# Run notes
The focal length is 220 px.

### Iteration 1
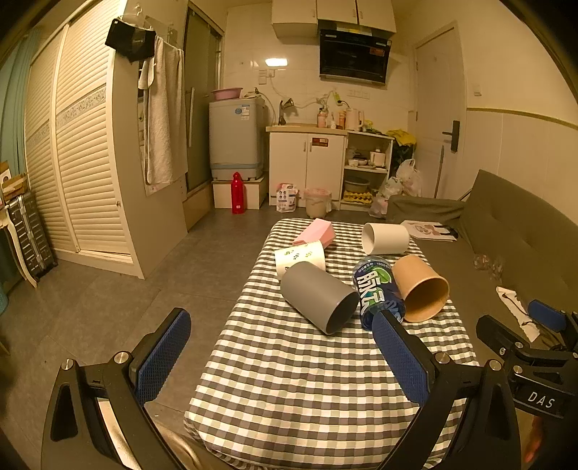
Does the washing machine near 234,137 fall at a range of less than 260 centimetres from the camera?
yes
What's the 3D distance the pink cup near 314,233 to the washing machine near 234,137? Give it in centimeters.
around 173.6 centimetres

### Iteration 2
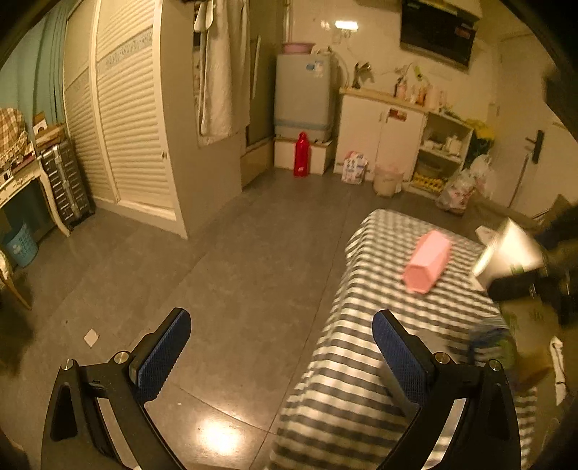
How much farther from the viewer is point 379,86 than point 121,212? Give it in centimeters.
around 24.9 centimetres
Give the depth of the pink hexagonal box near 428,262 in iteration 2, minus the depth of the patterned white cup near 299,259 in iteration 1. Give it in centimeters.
-10.2 centimetres
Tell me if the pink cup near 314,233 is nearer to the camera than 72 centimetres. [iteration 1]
yes
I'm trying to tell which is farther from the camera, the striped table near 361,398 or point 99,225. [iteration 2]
point 99,225
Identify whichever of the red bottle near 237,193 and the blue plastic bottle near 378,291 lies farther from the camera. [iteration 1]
the red bottle
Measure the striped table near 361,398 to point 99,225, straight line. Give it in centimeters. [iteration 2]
around 183.9 centimetres
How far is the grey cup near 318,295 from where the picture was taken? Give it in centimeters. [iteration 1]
around 27.2 centimetres
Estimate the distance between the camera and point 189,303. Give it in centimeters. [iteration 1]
around 102.0 centimetres
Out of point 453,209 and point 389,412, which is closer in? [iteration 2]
point 389,412
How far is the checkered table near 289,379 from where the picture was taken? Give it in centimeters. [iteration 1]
around 22.6 centimetres
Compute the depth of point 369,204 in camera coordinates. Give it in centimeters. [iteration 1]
around 210.3 centimetres
